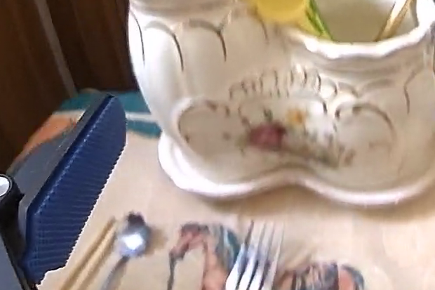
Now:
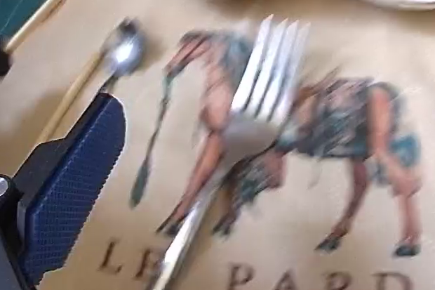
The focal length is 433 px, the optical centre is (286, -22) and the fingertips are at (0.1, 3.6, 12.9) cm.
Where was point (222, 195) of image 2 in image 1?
out of view
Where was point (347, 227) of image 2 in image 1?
out of view
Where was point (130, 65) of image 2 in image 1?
[138, 250]
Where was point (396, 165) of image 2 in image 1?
out of view
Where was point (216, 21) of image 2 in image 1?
[209, 214]
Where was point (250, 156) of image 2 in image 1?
out of view
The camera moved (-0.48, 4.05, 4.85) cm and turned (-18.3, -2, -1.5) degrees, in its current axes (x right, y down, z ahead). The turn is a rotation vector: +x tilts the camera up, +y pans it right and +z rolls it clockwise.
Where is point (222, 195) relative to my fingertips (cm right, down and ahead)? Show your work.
In image 1: out of view, so can't triangulate
Depth by eye ~ 14.7 cm
Right of the camera ~ -2.4 cm
Down from the camera ~ 8.2 cm
From the fingertips = (right, down, depth) - fingertips = (-2.4, 8.2, 14.7) - (0.1, 3.6, 12.9) = (-2.5, 4.6, 1.8) cm
Between the fingers? no
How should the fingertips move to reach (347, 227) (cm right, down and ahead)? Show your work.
In image 1: out of view, so can't triangulate
Depth by eye ~ 13.2 cm
Right of the camera ~ 2.1 cm
Down from the camera ~ 8.7 cm
From the fingertips = (right, down, depth) - fingertips = (2.1, 8.7, 13.2) - (0.1, 3.6, 12.9) = (2.0, 5.1, 0.3) cm
Between the fingers? no
